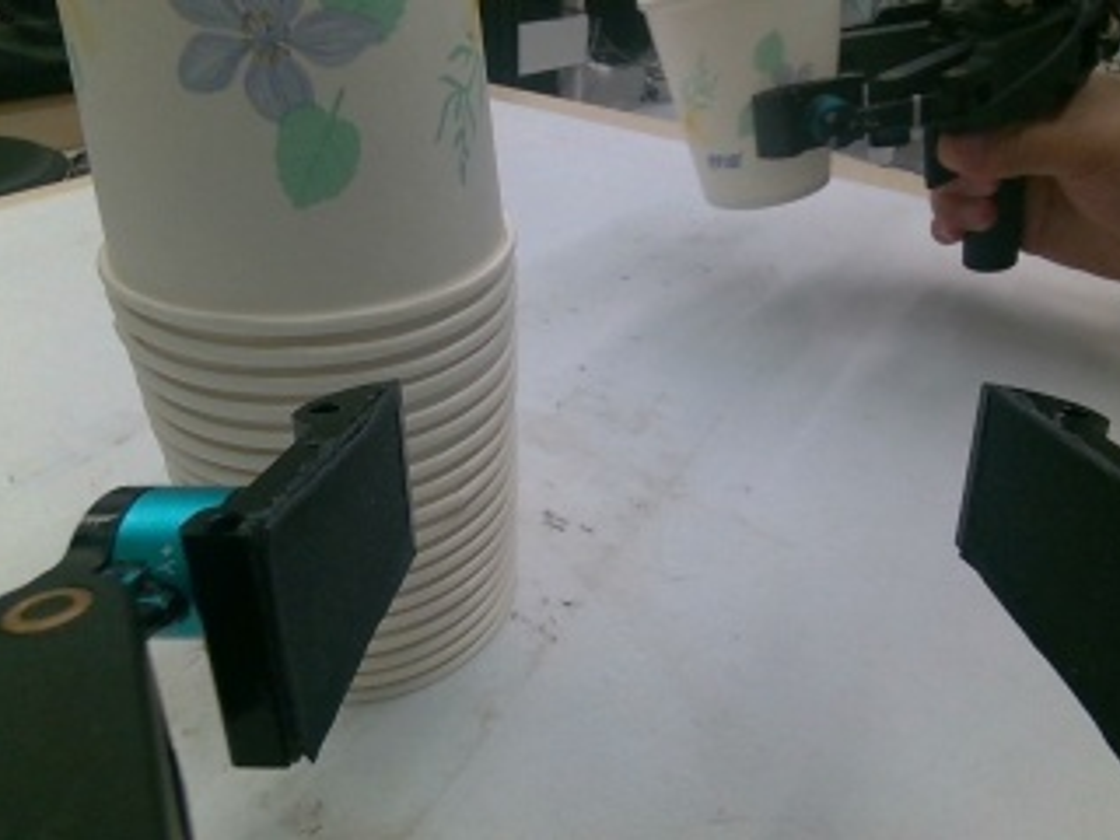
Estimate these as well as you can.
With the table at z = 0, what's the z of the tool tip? The tips are 8.1 centimetres up.
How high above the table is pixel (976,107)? It's 10.0 centimetres up.
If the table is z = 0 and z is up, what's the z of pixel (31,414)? It's 0.0 centimetres up.
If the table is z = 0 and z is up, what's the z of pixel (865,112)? It's 9.4 centimetres up.
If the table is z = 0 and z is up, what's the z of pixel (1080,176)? Its height is 7.6 centimetres.
